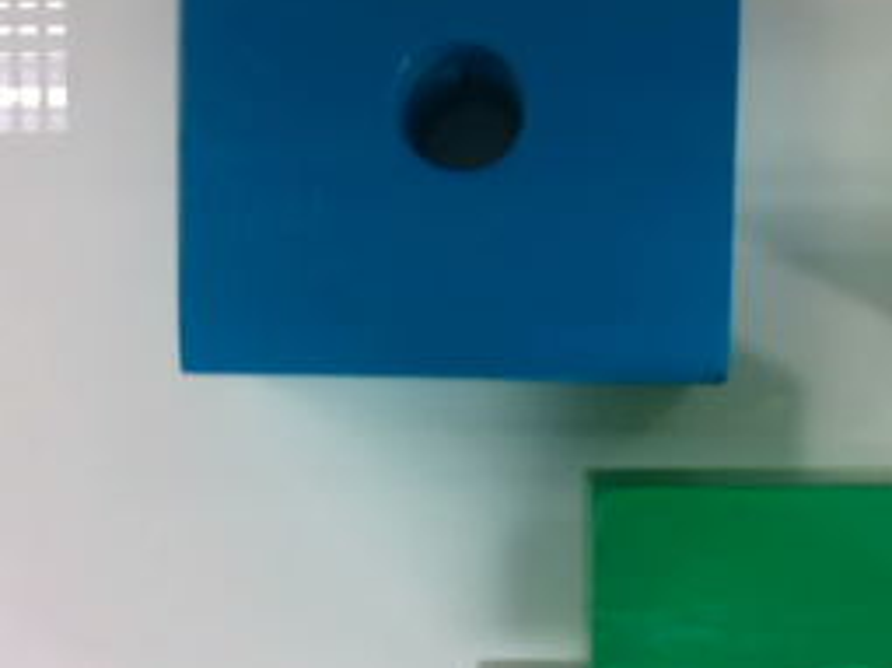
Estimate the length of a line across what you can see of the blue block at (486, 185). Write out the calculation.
Physical size ≈ 6.9 cm
Edge pixels: (183, 185), (732, 185)
Apparent size = 732 - 183 = 549 px
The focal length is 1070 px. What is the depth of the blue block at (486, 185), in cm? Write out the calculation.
Depth = focal length · physical size / apparent size = 1070 · 6.9 / 549 = 13.4 cm
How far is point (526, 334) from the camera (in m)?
0.136
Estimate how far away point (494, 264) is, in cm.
13.6
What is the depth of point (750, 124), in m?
0.164
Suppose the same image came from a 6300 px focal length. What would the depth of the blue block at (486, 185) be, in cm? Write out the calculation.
Depth = focal length · physical size / apparent size = 6300 · 6.9 / 549 = 79.2 cm
